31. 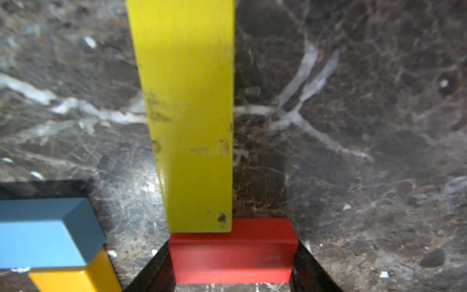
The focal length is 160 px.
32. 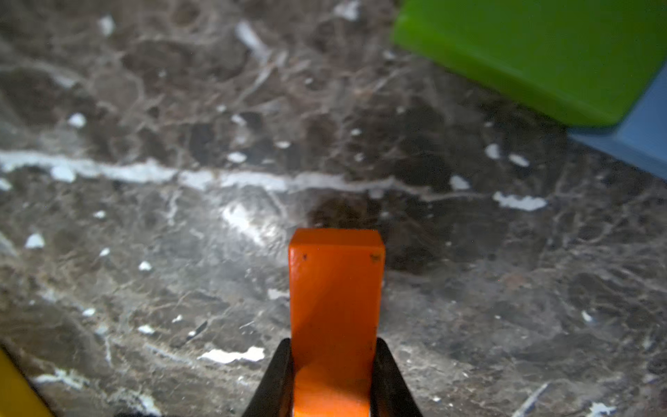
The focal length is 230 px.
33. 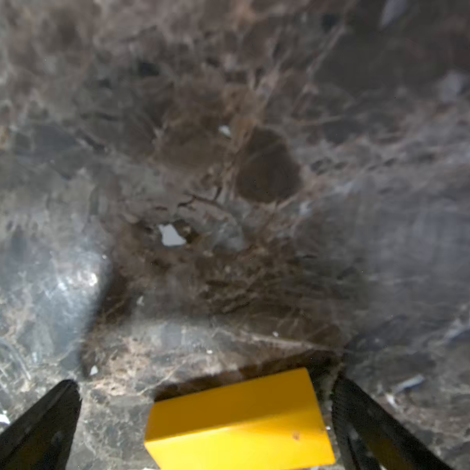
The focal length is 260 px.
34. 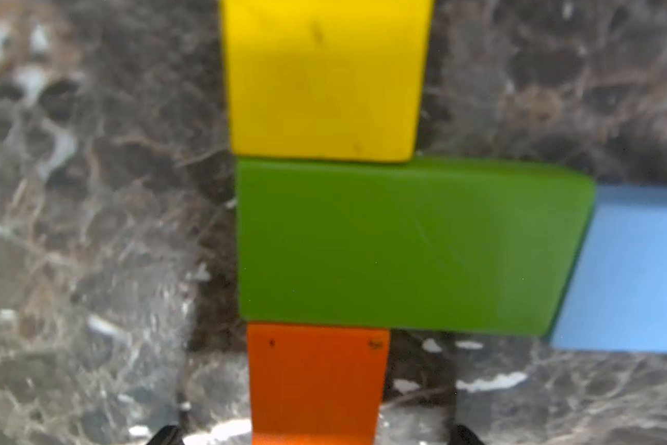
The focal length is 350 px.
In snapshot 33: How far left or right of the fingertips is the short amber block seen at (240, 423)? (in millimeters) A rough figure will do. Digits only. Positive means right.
+12

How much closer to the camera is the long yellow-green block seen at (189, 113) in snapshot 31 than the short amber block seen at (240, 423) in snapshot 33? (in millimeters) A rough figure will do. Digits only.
30

